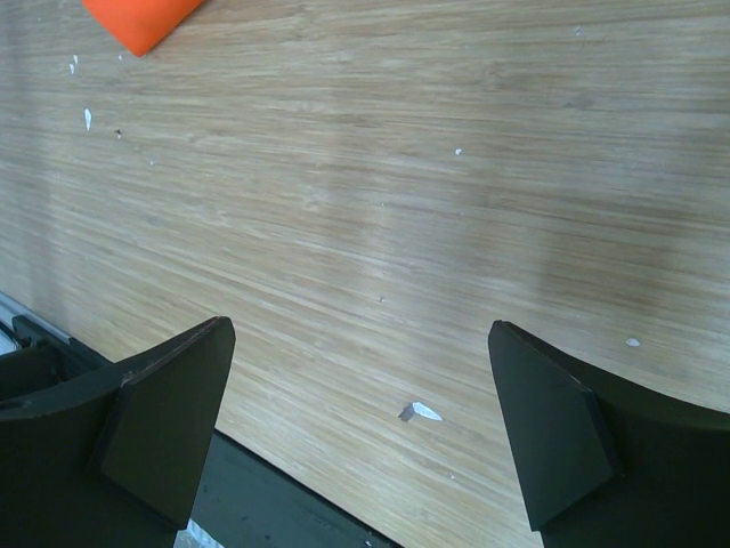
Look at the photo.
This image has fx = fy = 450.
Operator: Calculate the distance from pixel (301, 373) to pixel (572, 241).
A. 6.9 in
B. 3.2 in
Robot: A
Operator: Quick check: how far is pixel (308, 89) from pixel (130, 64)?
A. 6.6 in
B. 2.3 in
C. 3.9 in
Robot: A
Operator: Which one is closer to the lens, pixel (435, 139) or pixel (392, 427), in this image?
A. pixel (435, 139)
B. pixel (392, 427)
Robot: A
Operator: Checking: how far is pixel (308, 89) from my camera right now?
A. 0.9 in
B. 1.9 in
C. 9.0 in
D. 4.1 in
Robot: C
